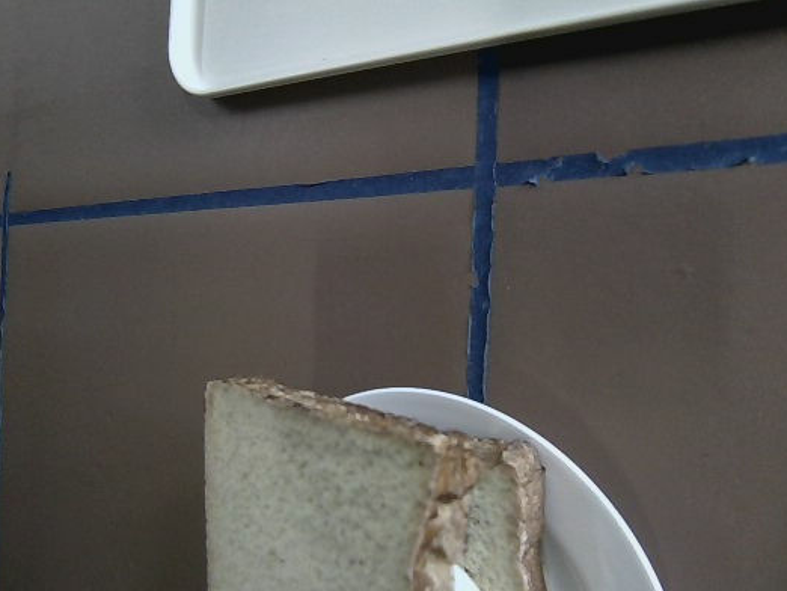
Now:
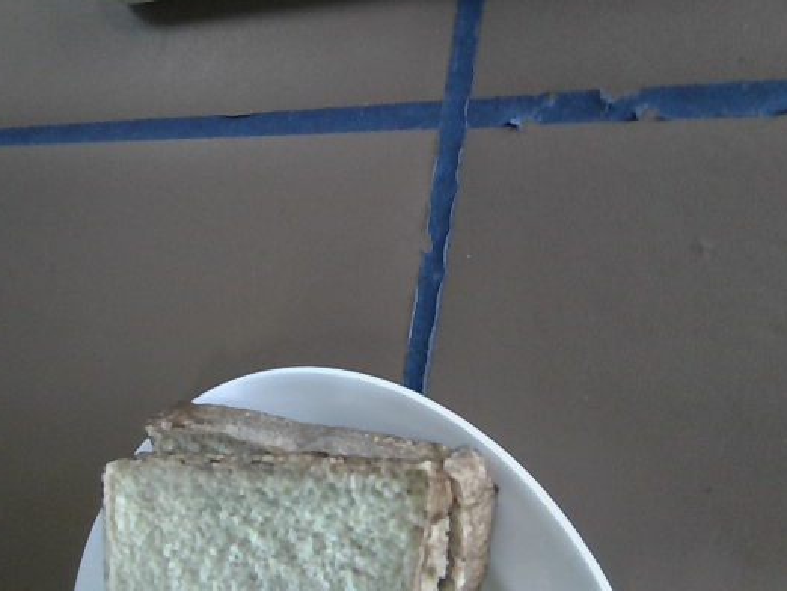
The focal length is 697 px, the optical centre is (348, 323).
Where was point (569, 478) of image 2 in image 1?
[600, 454]
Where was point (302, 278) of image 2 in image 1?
[379, 313]
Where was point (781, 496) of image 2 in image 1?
[757, 456]
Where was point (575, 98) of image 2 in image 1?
[577, 160]
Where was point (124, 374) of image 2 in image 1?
hidden
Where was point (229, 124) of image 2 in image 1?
[306, 192]
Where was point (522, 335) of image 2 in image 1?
[555, 347]
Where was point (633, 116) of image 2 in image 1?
[624, 172]
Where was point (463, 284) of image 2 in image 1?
[506, 310]
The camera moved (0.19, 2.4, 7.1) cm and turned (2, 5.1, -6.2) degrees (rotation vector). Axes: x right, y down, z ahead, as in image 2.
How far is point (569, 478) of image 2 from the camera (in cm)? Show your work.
Same point in image 1: (600, 454)
Lens distortion: small
With the camera's turn undone = (600, 454) rotated by (-2, -5.1, 6.2) degrees = (517, 498)
Parallax in x = 517 - 569 = -52 px
Pixels from centre = 517 - 348 = 169 px
Depth = (focal length × move right - pixels from centre × move ahead) / parallax = (697 × 0.19 - 169 × 7.1) / (-52) = (132.43 - 1199.9) / (-52) = -1067.47 / (-52) = 20.5 cm
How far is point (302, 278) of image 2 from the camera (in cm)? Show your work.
Same point in image 1: (379, 313)
Lens distortion: small
With the camera's turn undone = (379, 313) rotated by (-2, -5.1, 6.2) degrees = (317, 337)
Parallax in y = 337 - 278 = 59 px
Pixels from centre = 337 - 323 = 14 px
Depth = (focal length × move down - pixels from centre × move ahead) / parallax = (697 × 2.4 - 14 × 7.1) / 59 = (1672.8 - 99.4) / 59 = 1573.4 / 59 = 26.7 cm
